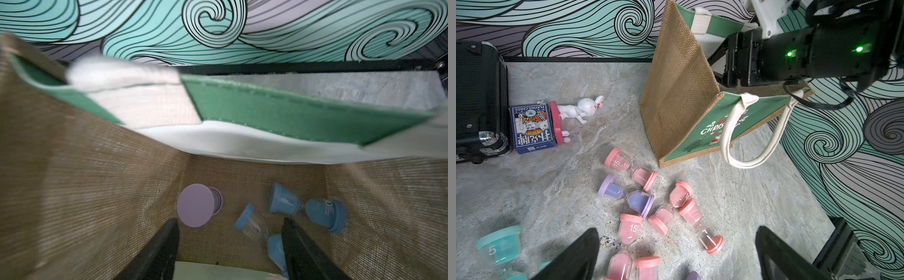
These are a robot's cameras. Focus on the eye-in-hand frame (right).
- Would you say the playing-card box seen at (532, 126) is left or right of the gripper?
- Left
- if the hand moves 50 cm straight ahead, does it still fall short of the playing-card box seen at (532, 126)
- No
